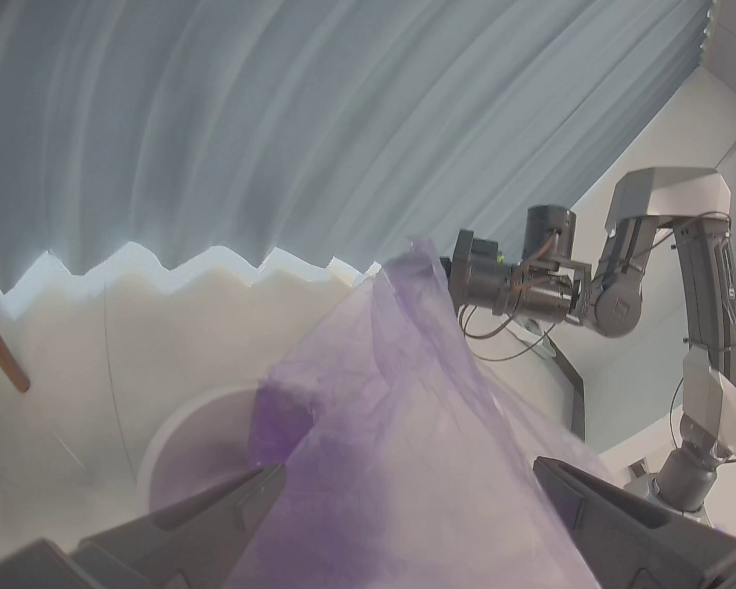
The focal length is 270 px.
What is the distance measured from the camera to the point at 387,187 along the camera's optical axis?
2.629 ft

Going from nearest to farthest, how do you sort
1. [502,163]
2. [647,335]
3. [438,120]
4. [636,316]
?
[636,316] → [438,120] → [502,163] → [647,335]

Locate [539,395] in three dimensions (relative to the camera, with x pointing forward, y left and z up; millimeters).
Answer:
(1093, -850, -489)

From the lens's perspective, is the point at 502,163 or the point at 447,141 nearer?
the point at 447,141

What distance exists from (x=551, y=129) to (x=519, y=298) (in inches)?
42.08

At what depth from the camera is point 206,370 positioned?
1.519ft

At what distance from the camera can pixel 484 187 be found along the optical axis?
3.200ft

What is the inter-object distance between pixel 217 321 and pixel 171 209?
25.1 centimetres

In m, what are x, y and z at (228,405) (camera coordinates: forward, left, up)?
(0.235, 0.139, -0.103)

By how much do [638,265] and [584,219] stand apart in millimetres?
1895

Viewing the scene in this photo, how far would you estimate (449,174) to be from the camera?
87.7 cm

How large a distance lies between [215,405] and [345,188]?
2.081 ft

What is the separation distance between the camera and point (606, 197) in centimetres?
138.4

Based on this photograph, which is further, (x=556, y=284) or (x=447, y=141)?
(x=447, y=141)

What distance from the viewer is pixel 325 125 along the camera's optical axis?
0.512m

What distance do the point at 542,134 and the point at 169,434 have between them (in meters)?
1.313

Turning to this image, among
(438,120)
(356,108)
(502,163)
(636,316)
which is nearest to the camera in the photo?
(636,316)

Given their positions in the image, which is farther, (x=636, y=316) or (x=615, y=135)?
(x=615, y=135)

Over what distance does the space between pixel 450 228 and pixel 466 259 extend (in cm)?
89.9

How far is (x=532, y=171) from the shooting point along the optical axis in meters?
1.012

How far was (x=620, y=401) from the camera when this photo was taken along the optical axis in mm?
874

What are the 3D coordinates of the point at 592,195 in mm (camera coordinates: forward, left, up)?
(1463, -1550, 772)

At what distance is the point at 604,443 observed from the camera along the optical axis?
71.8 centimetres
